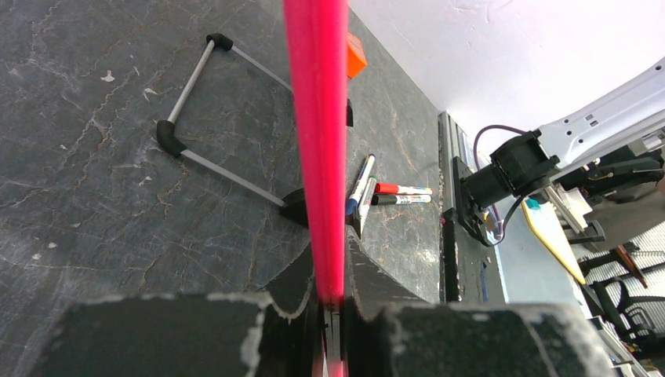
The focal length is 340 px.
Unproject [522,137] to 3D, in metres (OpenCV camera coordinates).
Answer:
(0.282, -0.080, 0.516)

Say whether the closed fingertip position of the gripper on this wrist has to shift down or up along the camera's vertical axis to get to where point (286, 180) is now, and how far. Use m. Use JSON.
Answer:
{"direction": "up", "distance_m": 0.027}

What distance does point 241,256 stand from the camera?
0.222 m

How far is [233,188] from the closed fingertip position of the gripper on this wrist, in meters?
0.123

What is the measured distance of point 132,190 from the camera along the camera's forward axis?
7.59 inches

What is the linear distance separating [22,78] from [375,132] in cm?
36.7

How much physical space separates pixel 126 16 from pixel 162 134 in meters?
0.111

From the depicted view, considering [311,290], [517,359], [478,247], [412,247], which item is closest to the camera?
[517,359]

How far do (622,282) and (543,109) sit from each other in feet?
8.043

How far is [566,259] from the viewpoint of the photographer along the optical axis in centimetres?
87.0

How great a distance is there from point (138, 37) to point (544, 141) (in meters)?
0.521

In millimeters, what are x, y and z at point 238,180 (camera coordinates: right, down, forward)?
(-74, -7, 251)

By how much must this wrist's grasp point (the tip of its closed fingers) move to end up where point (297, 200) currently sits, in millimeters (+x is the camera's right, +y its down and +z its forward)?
(-30, -10, 123)

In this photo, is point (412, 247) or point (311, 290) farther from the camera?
point (412, 247)

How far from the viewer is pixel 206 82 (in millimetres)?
282

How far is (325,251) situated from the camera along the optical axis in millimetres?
69

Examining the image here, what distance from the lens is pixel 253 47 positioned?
1.183 feet

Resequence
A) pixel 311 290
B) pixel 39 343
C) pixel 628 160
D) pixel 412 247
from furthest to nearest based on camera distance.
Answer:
pixel 628 160, pixel 412 247, pixel 39 343, pixel 311 290

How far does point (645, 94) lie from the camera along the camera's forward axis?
0.426 meters

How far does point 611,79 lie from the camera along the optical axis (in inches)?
28.71

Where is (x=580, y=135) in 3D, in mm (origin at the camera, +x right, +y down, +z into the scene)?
(339, -76, 470)

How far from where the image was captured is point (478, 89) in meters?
0.791

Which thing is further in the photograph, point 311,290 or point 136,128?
point 136,128

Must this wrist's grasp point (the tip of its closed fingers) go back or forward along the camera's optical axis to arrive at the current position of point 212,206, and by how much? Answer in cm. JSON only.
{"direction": "forward", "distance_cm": 7.6}

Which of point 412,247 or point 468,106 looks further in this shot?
point 468,106

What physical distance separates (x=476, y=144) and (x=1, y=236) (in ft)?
2.468

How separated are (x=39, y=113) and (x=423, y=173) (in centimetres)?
45.3
